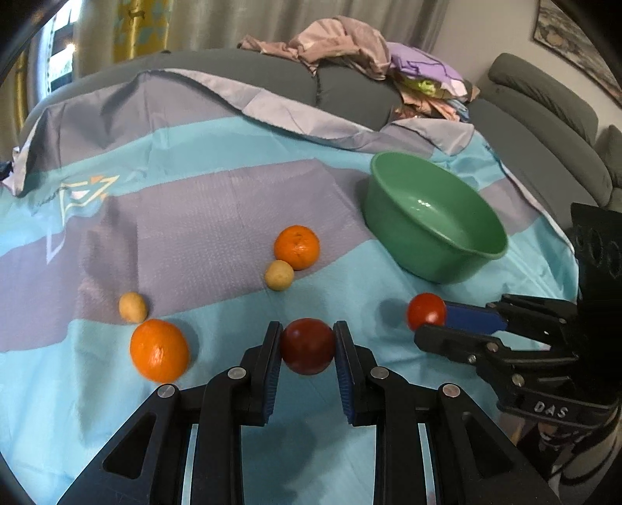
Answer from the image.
Q: the depth at point x=393, y=91? A rough figure will do.
A: ~53 cm.
Q: Tell me how far into the scene the dark red tomato @ x=306, y=345 sits, measured from the camera. A rough figure will do.
A: ~10 cm.
Q: What's the as-the-crow-flies distance from the orange @ x=159, y=349 to the cloth @ x=194, y=218? A rough figure will do.
A: ~16 cm.
Q: depth of the cloth @ x=194, y=218
A rough figure will do.
A: ~24 cm.
Q: How far into the scene is the orange @ x=159, y=349, counting from the camera? A rough figure will do.
A: ~12 cm.
